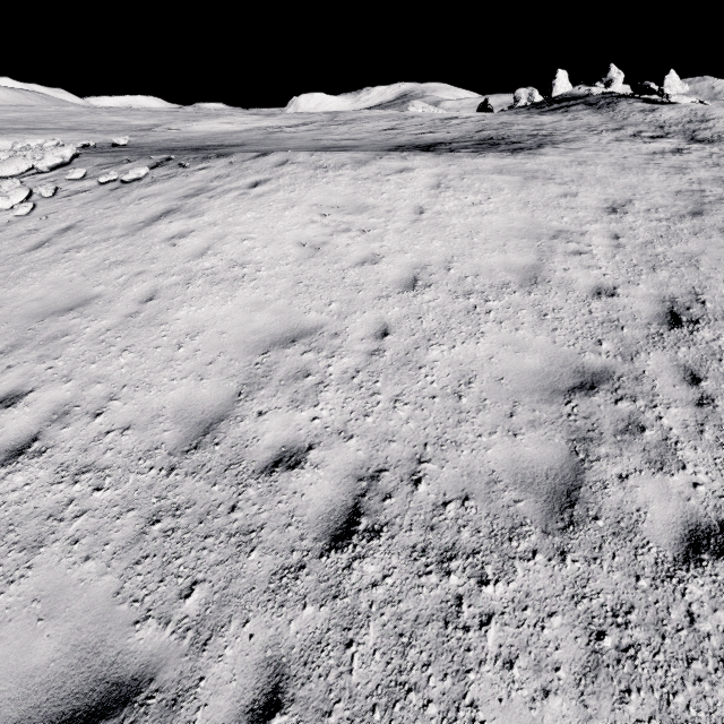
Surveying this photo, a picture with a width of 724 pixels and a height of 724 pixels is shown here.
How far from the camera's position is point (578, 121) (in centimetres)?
2306

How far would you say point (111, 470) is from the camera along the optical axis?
13.7 feet

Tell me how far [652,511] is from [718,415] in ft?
5.93

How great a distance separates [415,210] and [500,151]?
6.87 metres

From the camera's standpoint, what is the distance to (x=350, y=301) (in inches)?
238

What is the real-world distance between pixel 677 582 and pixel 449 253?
5692 mm

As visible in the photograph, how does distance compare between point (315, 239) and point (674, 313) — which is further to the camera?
point (315, 239)

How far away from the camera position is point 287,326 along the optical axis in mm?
5652

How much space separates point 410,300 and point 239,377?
297cm

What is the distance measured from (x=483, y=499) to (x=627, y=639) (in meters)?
1.42

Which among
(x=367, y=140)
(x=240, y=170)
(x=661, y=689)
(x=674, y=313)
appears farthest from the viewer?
(x=367, y=140)

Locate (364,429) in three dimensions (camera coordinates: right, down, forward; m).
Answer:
(0.03, 0.82, 4.40)

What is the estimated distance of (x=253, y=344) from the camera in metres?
5.42

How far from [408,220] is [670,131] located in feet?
72.9

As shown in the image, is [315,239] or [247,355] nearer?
[247,355]

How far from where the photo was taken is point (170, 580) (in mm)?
3322

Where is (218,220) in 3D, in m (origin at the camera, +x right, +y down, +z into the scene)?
(-3.13, -3.11, 7.92)

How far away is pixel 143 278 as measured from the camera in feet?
21.9

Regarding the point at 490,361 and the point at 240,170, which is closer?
the point at 490,361

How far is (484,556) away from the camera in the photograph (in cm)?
331

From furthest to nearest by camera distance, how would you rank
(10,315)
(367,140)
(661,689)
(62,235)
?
(367,140) > (62,235) > (10,315) > (661,689)

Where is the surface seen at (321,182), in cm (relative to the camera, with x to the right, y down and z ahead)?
(-100, -446, 901)

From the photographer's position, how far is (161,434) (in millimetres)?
4453
